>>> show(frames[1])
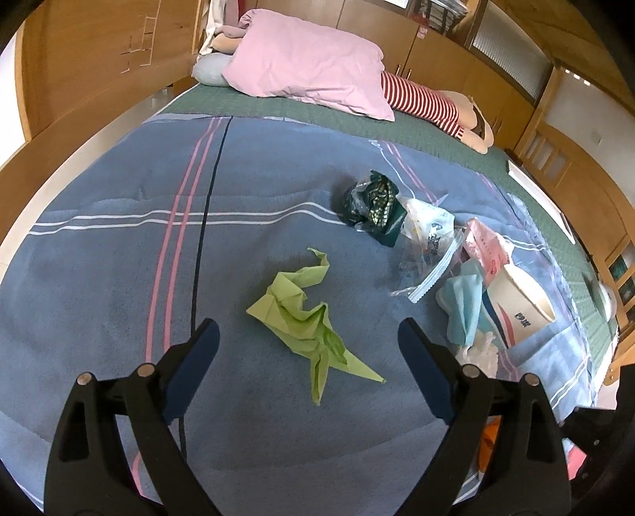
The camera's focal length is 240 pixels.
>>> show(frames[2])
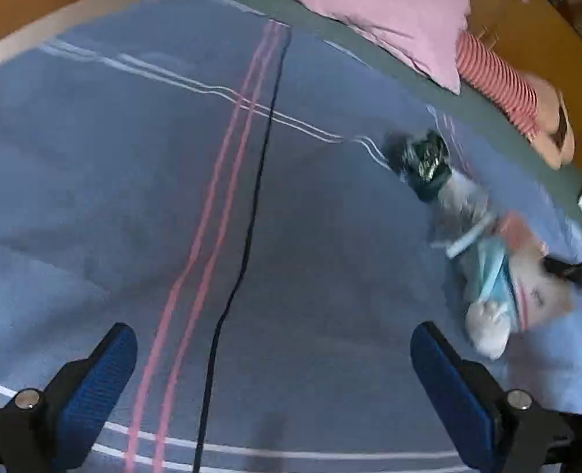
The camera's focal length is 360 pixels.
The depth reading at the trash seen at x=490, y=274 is 29.6 cm.
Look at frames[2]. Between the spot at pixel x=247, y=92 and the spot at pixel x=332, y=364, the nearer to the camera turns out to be the spot at pixel x=332, y=364.
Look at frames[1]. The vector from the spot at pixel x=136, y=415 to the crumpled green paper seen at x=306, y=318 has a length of 11.1 cm.
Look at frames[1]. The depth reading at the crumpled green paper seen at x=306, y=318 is 14.4 cm.
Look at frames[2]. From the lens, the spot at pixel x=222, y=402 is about 17.6 cm away.
